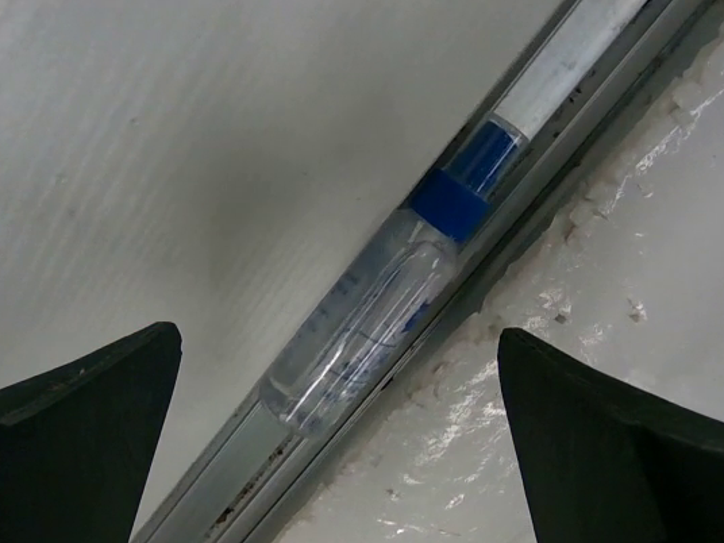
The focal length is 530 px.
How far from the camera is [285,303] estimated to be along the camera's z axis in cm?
17.8

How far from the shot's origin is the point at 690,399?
10.09 inches

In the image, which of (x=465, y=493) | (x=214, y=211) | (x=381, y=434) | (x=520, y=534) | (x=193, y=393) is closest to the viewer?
(x=214, y=211)

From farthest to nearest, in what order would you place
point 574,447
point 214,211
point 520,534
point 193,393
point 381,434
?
point 520,534 > point 381,434 > point 193,393 > point 214,211 > point 574,447

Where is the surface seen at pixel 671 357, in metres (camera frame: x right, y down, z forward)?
(0.141, 0.039, 0.239)

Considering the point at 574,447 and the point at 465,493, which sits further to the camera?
the point at 465,493

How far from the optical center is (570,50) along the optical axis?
0.180 metres

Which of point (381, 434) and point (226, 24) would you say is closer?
point (226, 24)

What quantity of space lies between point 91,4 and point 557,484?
0.151 m

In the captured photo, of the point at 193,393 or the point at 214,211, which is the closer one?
the point at 214,211

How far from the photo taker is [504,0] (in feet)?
0.495

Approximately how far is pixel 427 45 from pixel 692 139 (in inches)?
4.20

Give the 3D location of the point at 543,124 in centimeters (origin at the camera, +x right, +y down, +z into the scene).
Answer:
(6.6, -5.3, 19.1)

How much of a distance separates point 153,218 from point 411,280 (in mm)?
86

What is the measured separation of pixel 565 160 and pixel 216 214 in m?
0.130

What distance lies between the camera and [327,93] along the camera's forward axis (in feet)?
0.492

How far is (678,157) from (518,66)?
0.070 meters

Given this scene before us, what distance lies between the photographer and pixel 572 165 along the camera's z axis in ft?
0.653

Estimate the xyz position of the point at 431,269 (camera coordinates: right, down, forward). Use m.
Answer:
(0.024, -0.001, 0.184)

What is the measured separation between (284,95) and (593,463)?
0.117 metres

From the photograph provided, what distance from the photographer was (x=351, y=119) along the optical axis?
0.155m

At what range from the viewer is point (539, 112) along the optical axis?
18.7 cm

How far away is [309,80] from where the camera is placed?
0.147 metres
